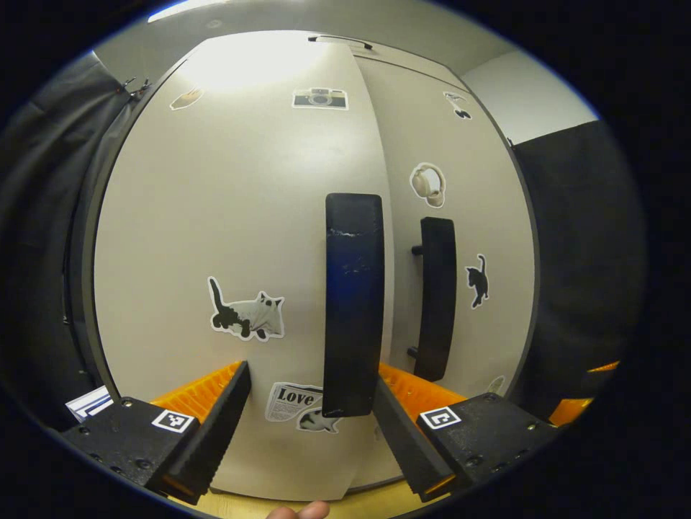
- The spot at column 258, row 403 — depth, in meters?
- approx. 0.13 m
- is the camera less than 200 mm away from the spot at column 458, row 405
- yep
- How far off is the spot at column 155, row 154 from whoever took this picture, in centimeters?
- approx. 14 cm
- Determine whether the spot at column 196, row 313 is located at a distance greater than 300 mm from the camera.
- nope
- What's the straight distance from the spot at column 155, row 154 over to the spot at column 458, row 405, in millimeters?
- approx. 292 mm
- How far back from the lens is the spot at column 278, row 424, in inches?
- approx. 5 in
